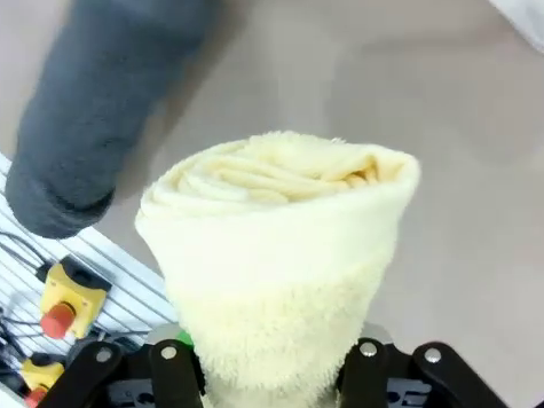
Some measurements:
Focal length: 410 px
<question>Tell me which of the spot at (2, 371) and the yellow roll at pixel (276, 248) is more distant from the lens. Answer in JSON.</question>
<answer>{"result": "spot at (2, 371)"}</answer>
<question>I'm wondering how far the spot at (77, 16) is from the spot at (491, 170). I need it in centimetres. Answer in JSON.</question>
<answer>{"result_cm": 27.5}</answer>
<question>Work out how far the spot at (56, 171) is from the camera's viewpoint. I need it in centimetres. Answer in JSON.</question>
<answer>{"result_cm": 21.5}</answer>
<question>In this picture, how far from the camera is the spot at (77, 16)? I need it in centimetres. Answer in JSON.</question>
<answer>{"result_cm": 18.2}</answer>
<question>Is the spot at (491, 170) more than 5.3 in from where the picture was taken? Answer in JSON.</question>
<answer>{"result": true}</answer>
